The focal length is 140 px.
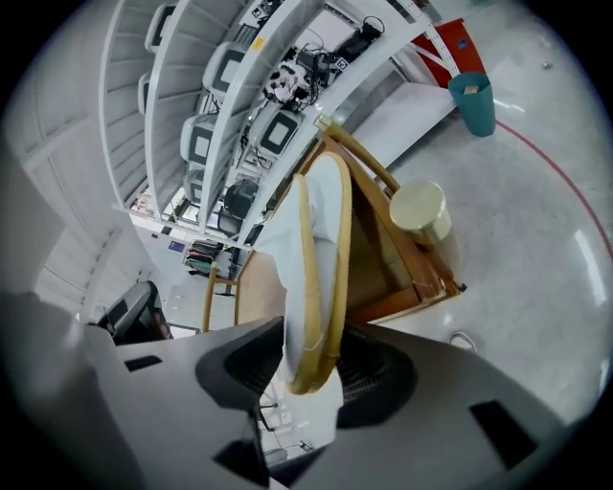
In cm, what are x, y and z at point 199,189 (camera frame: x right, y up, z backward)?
(-86.0, 49.4, -98.6)

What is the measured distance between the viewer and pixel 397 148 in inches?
26.44

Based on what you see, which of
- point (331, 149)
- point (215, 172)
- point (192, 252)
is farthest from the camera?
point (192, 252)

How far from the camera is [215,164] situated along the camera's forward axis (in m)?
0.689

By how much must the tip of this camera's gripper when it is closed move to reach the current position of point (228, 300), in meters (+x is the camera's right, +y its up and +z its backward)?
(-2.028, -1.328, -3.388)

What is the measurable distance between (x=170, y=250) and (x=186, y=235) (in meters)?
0.744

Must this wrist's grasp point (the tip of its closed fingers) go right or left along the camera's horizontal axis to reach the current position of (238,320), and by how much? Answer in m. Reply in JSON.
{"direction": "left", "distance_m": 0.248}

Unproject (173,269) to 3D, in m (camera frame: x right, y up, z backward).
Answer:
(-3.538, -0.545, -3.120)

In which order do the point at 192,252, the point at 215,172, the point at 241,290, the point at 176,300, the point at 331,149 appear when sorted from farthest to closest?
the point at 192,252, the point at 176,300, the point at 215,172, the point at 241,290, the point at 331,149

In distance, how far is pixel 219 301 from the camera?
3341 mm

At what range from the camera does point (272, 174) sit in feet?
3.011

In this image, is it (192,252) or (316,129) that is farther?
(192,252)

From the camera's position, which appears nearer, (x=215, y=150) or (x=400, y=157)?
(x=215, y=150)

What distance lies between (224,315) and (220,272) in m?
1.231

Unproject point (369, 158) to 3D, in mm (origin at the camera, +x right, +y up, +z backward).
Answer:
(114, 162, -221)

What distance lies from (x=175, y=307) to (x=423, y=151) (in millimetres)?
4731

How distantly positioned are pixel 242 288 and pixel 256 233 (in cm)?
118.0

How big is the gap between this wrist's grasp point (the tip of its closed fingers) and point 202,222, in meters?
1.256

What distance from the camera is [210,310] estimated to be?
19.47 inches

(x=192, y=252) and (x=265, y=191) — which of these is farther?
(x=192, y=252)

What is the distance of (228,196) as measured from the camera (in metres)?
1.177

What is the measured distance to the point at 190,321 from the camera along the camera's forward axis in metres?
2.679

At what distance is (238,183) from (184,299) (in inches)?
133.59

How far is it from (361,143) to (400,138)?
0.341 m

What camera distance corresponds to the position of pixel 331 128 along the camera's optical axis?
184mm

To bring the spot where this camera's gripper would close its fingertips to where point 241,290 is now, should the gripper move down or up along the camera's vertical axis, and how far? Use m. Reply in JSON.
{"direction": "down", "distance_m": 0.113}

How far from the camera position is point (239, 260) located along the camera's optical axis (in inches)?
156.22
